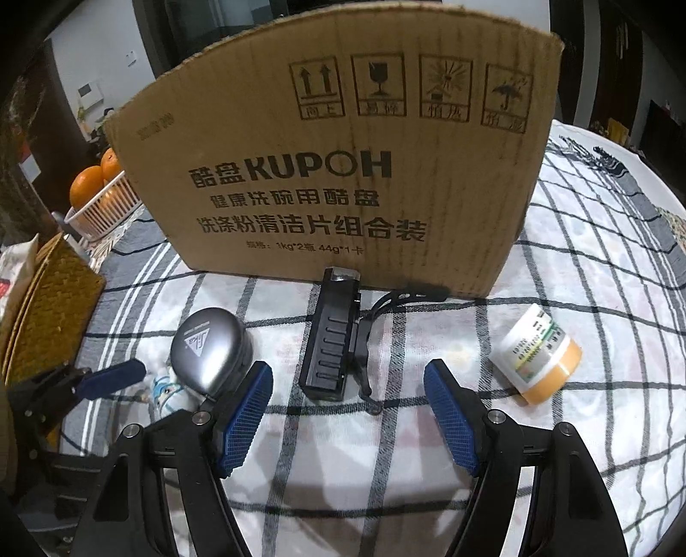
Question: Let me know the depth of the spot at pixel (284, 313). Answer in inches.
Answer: 6.6

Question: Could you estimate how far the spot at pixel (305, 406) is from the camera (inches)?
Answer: 5.2

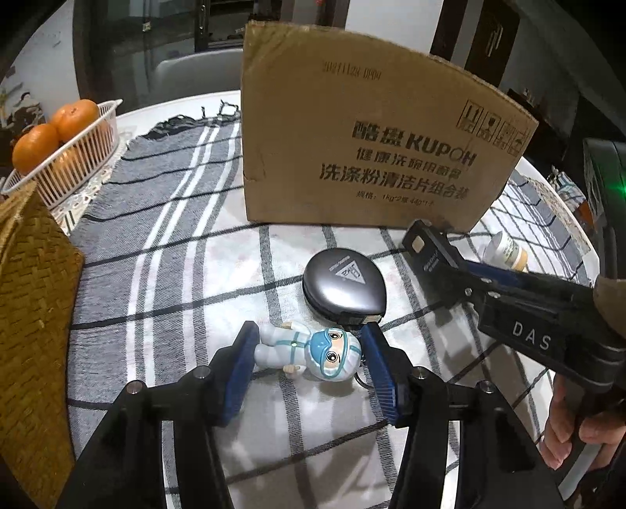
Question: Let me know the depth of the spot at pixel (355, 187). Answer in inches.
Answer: 6.5

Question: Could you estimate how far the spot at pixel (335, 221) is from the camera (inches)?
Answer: 7.6

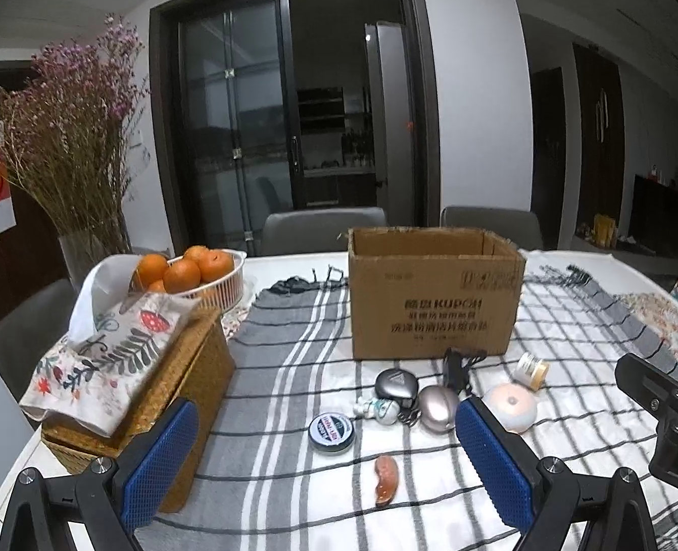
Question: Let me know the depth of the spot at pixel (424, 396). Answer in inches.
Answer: 12.4

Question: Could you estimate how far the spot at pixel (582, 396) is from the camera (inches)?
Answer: 11.8

